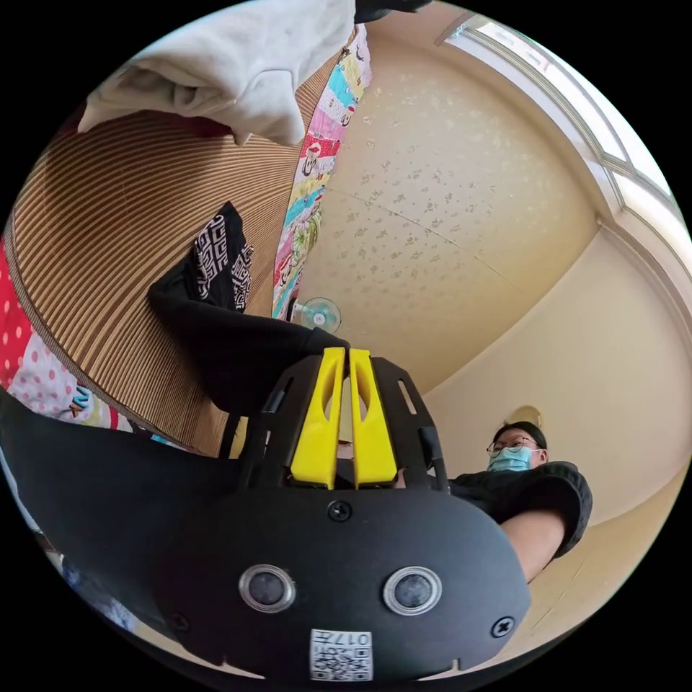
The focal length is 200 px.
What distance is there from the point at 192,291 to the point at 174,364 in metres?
0.145

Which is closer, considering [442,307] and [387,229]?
[387,229]

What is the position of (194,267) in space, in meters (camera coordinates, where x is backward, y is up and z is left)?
(-0.264, 0.146, 0.264)

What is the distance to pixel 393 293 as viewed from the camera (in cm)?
186.3

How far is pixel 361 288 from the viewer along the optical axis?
1821 mm

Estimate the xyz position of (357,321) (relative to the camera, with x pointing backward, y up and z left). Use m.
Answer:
(-2.121, 0.336, -0.072)

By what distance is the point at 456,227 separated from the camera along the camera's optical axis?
1.360 m

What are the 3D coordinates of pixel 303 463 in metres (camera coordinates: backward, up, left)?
(-0.064, -0.039, 0.016)

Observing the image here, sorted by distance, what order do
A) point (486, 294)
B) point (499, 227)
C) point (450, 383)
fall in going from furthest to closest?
point (450, 383) → point (486, 294) → point (499, 227)

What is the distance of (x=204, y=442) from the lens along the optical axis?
501 millimetres

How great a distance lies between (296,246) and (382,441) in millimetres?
1296

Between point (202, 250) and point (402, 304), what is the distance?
1.901 meters

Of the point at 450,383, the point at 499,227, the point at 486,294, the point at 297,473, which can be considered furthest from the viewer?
the point at 450,383

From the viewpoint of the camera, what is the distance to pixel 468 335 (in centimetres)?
231.8

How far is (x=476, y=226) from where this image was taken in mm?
1332

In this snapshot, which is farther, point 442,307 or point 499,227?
point 442,307

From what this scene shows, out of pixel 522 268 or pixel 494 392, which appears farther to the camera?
pixel 494 392

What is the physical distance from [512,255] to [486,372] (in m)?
1.614

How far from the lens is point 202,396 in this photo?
0.450 meters

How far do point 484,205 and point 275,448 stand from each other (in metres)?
2.014

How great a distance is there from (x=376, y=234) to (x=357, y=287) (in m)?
0.520

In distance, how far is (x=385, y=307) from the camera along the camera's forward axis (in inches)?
78.61

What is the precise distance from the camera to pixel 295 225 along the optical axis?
39.63 inches
